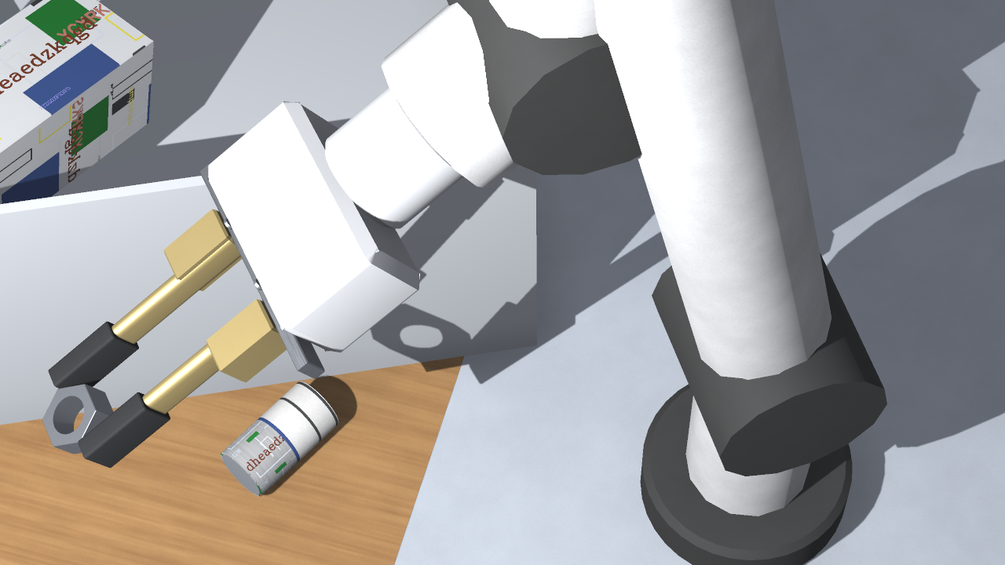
[request] How far does the camera sit from the nut seen at (67, 412)? [inches] No need to be exact.
[reply] 38 inches.
[request] How far does the camera sit from the battery seen at (279, 438)? [inches] No need to be exact.
[reply] 50 inches.
[request] How far does the camera sit from the point at (724, 1)? [inches] No need to be exact.
[reply] 32 inches.
[request] How far does the camera sit from the point at (410, 224)? [inches] No need to be exact.
[reply] 47 inches.
[request] How far does the camera sit from the point at (870, 488)? [inches] No need to be exact.
[reply] 50 inches.
[request] How far does the camera sit from the point at (850, 260)? [inches] No need to be exact.
[reply] 53 inches.
